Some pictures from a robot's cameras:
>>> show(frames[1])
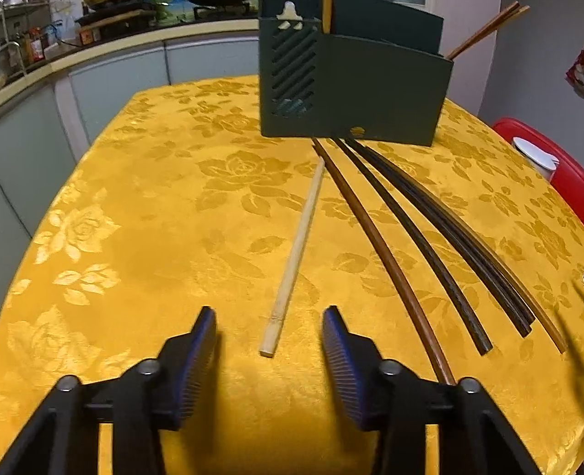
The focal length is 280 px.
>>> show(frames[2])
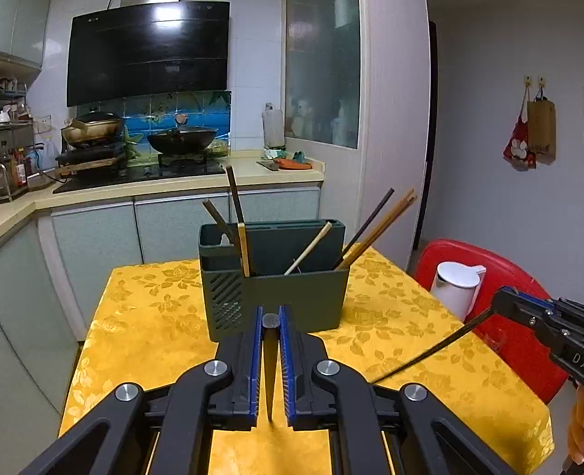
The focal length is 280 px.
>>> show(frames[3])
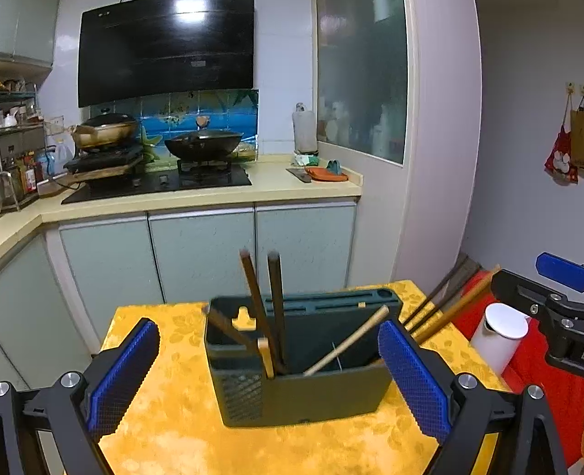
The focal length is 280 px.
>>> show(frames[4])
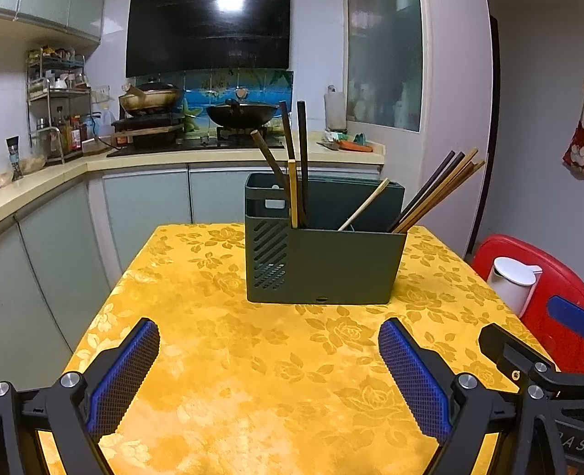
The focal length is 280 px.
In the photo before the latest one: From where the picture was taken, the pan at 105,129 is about 0.831 m away.
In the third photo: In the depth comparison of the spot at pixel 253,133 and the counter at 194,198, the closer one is the counter at 194,198.
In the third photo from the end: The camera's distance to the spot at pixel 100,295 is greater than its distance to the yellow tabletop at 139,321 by 0.565 m.
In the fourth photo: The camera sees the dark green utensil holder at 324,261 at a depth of 0.358 m.
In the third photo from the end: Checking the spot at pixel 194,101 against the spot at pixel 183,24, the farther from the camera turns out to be the spot at pixel 194,101.
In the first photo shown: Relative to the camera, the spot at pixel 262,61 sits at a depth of 0.226 m.
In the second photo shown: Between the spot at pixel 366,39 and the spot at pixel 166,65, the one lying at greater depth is the spot at pixel 166,65.
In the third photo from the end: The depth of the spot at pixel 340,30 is 0.853 m.
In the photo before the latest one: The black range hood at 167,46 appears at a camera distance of 0.955 m.
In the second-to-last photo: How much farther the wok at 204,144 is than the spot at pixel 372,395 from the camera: 0.641 m.
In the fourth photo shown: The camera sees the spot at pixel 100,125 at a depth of 1.151 m.
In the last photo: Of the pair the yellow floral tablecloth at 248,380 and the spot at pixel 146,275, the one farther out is the spot at pixel 146,275.
